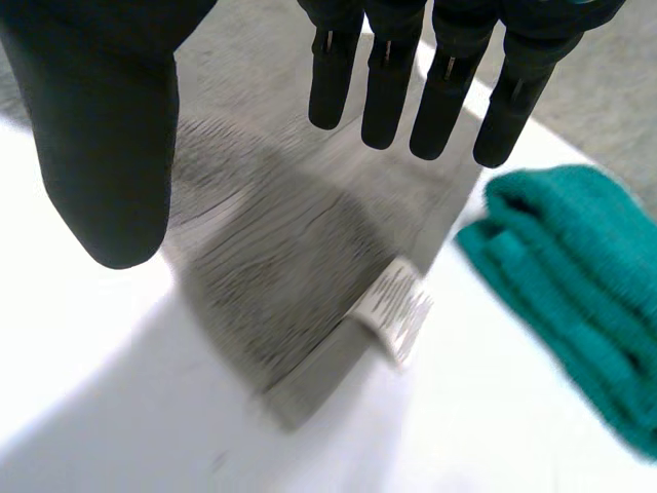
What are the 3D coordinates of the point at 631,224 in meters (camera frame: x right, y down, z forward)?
(0.228, -0.014, 0.298)

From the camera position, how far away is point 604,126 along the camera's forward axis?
21.30 inches

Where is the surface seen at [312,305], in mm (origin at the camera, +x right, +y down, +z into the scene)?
(-6, 29, 192)

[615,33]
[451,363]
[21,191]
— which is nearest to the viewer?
[21,191]

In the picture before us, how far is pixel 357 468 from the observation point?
15.3cm

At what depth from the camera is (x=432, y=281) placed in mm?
239

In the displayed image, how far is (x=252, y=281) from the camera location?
186 mm

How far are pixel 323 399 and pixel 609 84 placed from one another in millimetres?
572

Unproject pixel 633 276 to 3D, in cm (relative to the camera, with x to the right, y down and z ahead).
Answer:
(16.6, 1.8, 21.5)

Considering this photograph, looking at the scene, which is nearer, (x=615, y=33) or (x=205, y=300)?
(x=205, y=300)

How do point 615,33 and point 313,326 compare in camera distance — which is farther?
point 615,33

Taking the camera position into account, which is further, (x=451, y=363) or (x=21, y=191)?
(x=451, y=363)

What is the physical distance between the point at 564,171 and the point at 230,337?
28.5cm

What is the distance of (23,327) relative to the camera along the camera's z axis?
136mm

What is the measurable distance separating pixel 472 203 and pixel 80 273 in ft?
0.889

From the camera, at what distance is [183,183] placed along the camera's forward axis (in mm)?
206

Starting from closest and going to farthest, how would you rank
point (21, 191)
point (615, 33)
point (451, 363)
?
point (21, 191) < point (451, 363) < point (615, 33)

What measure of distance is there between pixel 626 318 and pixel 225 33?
0.331 meters

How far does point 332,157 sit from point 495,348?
0.156 m

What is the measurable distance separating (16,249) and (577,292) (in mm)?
267

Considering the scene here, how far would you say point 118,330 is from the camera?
0.485 ft

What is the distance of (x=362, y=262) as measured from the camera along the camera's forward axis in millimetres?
224

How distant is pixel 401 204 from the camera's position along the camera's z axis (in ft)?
0.909
